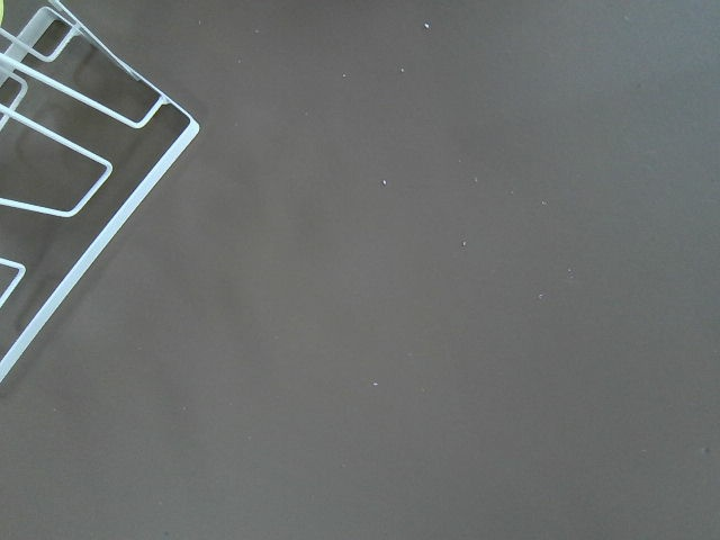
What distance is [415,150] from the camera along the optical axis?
1.157ft

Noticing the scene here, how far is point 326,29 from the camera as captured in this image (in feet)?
1.178

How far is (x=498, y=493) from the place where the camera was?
338mm

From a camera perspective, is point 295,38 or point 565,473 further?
point 295,38

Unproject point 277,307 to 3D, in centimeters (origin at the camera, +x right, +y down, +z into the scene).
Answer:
(-5.5, 2.3, 34.8)

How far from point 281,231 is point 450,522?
0.220 m

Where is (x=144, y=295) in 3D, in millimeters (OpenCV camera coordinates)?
(-145, 15, 351)

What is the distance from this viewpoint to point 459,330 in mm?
344

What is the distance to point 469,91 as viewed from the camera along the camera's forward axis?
0.354 metres

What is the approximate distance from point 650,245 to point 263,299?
0.848 feet

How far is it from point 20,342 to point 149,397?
0.313 feet

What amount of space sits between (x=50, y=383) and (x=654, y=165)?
0.428 metres

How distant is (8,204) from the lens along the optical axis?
1.110 feet

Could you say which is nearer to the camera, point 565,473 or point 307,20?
point 565,473

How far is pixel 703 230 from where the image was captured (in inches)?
13.58

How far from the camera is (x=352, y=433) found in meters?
0.342
